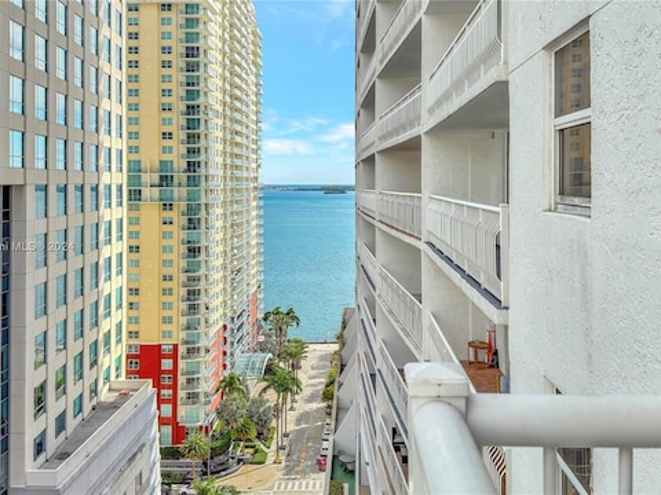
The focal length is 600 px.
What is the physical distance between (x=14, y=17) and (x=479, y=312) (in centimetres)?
1961

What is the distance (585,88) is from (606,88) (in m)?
0.56

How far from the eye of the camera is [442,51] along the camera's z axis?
10411 mm

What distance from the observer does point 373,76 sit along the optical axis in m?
17.6

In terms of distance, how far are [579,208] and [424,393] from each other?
3.13 m

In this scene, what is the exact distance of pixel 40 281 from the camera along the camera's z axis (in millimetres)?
23252

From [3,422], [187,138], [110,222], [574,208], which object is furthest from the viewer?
[187,138]

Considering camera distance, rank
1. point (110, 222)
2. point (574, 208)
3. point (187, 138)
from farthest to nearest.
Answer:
point (187, 138) → point (110, 222) → point (574, 208)

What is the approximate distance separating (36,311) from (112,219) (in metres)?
9.43

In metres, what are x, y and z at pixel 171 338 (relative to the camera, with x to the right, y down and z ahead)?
(-14.77, 8.51, 55.80)

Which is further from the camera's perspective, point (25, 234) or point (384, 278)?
point (25, 234)

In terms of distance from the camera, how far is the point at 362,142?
22251 millimetres

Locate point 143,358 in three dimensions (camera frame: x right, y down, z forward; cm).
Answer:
(-1726, 1026, 5562)

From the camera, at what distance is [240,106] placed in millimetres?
75102

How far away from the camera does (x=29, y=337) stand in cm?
2231

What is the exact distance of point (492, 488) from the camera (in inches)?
46.4

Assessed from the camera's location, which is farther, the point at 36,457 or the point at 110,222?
the point at 110,222

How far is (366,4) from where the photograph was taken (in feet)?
68.8

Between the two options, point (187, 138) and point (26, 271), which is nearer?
point (26, 271)

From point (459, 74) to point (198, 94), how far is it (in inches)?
2076

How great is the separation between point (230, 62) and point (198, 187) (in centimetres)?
2032

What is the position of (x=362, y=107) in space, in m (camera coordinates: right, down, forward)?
(1.31, -5.64, 24.14)

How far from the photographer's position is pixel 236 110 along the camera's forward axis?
7323cm
